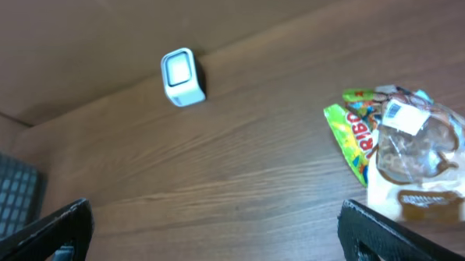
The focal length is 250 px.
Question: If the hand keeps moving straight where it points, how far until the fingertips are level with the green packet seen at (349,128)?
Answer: Approximately 29.6 centimetres

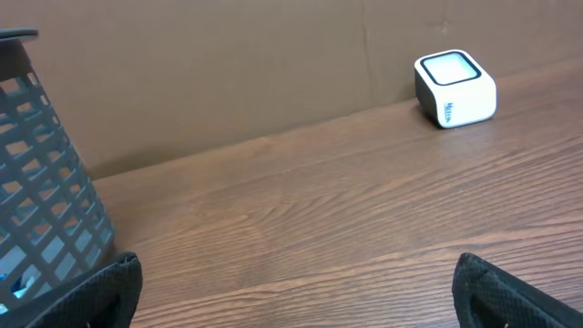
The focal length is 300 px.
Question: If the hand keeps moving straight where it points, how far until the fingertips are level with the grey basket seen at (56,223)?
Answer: Approximately 17.3 centimetres

